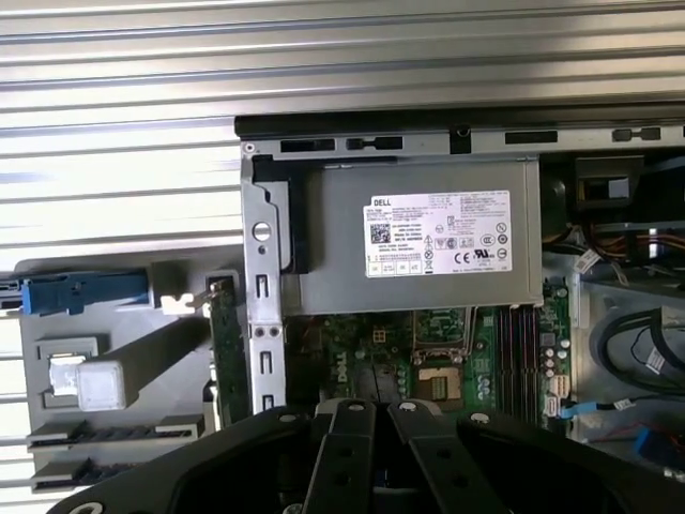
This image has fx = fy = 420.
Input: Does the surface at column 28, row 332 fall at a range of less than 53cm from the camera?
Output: Yep
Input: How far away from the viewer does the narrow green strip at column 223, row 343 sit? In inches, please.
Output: I'd estimate 12.2in.
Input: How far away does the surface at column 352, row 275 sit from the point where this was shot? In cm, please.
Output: It's about 22.3cm away.
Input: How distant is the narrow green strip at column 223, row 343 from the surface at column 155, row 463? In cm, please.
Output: Around 22.6cm.
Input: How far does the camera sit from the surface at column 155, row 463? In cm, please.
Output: I'd estimate 8.9cm.
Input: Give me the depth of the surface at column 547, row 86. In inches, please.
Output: 14.5in, roughly.
